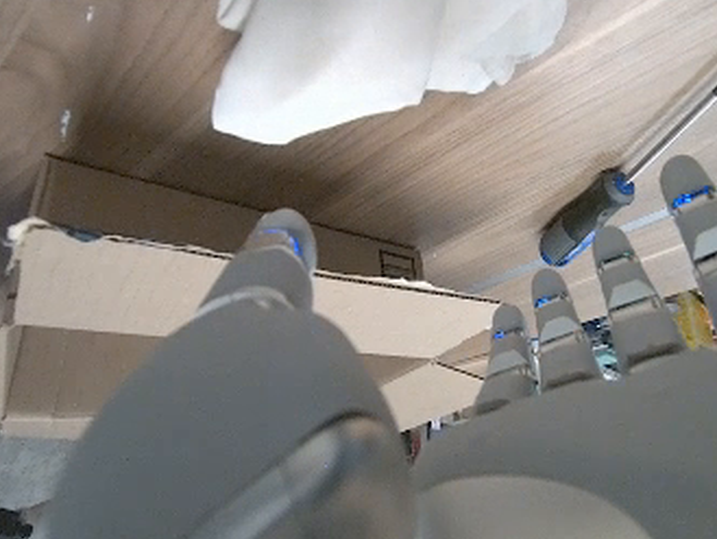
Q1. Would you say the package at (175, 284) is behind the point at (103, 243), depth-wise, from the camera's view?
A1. Yes

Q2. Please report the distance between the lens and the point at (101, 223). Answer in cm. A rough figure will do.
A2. 32

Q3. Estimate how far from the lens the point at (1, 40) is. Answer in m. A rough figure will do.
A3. 0.25

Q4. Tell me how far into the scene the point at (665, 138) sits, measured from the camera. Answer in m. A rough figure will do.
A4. 0.30

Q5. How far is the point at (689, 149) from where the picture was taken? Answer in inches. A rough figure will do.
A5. 13

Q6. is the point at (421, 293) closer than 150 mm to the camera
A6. No

